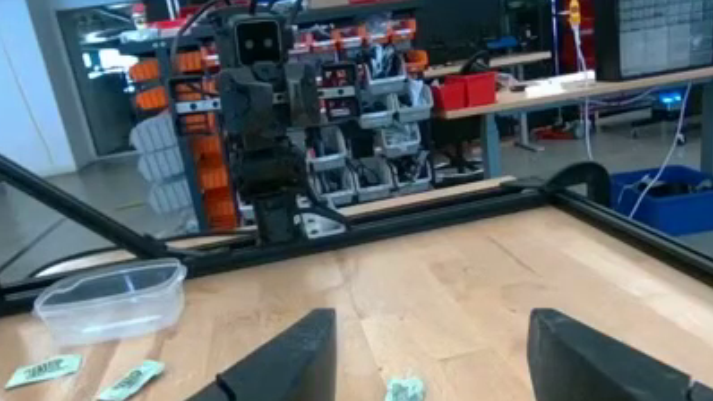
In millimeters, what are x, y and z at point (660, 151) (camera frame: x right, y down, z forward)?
(1784, -287, 3353)

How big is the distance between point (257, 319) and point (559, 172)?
446 mm

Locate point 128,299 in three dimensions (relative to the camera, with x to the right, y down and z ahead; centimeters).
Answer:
(-21.6, 9.5, 55.1)

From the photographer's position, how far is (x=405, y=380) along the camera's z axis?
1.390ft

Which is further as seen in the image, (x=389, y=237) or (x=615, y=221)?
(x=389, y=237)

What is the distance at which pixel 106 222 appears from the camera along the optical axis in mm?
689

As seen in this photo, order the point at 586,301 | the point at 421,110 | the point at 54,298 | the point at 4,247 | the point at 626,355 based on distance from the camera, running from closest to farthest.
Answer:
1. the point at 626,355
2. the point at 586,301
3. the point at 54,298
4. the point at 421,110
5. the point at 4,247

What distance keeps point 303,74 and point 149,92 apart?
2218 mm

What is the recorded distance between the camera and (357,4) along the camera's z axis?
2.111 m

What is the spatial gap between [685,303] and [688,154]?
10.550 feet

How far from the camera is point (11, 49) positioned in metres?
4.860

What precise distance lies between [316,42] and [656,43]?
4.453 feet

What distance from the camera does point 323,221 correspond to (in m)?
0.773

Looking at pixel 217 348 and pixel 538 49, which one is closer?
pixel 217 348

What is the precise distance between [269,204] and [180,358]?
253 mm

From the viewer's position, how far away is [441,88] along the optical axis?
2288 millimetres

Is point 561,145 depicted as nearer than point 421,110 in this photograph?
No

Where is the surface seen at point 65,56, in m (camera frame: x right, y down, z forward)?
(-2.450, -1.209, 5.022)

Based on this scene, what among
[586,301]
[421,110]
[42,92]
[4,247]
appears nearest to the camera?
[586,301]

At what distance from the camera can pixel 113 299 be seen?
0.547 meters

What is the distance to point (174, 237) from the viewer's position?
0.891 m

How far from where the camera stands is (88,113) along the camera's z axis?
5123mm

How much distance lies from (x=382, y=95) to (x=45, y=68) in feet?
12.602
